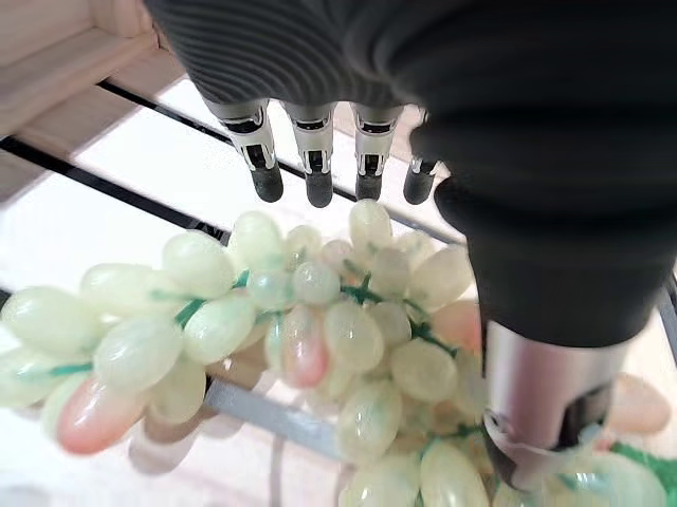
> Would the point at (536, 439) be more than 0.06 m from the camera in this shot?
yes
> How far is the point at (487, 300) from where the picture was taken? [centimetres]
about 6.6 cm
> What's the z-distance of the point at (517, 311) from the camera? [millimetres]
about 63 mm
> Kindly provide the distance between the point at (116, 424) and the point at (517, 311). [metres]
about 0.113 m
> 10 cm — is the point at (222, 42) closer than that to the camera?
yes
